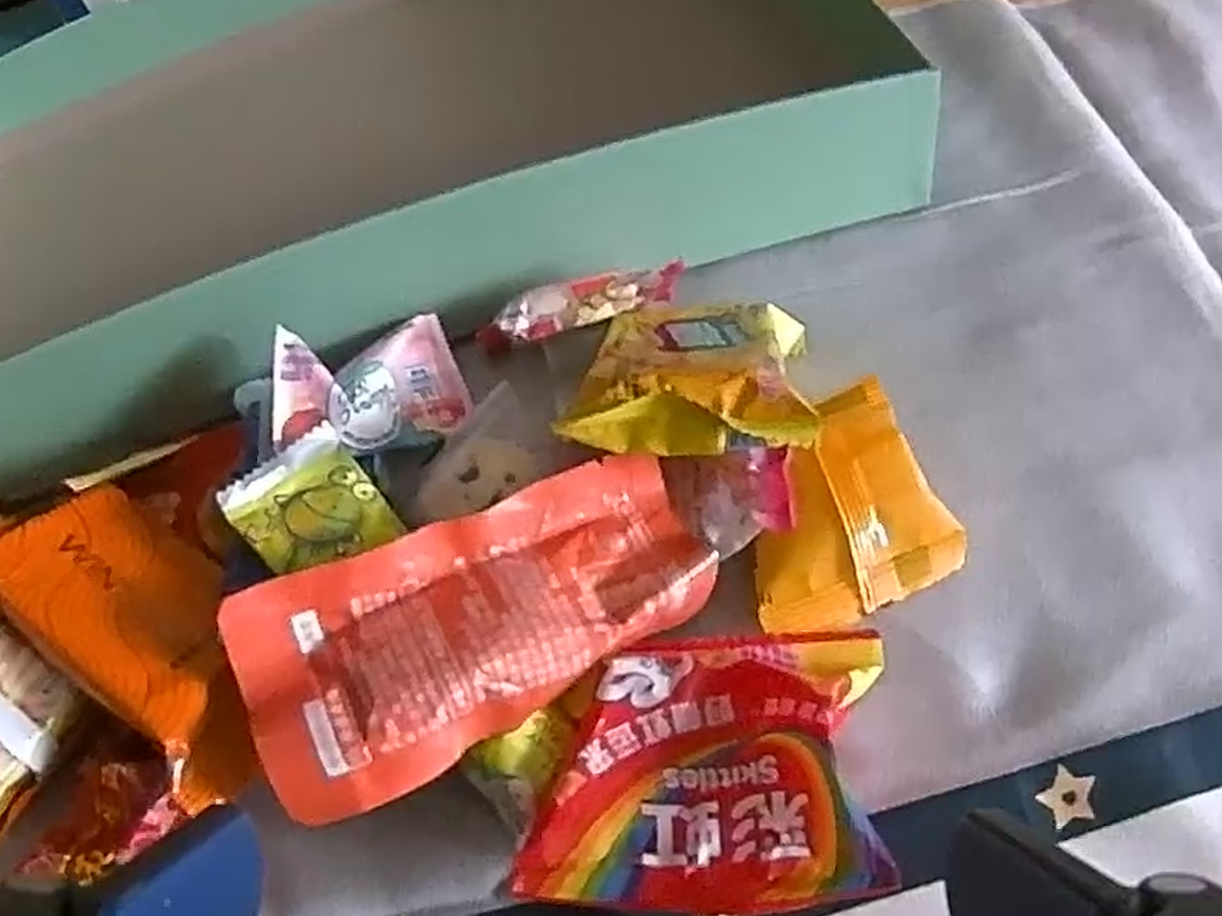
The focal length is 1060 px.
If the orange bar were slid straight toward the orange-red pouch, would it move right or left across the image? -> right
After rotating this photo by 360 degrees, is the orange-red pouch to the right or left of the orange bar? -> right
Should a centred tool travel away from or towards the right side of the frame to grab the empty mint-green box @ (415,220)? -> away from
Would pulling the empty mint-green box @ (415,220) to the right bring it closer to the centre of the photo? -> yes
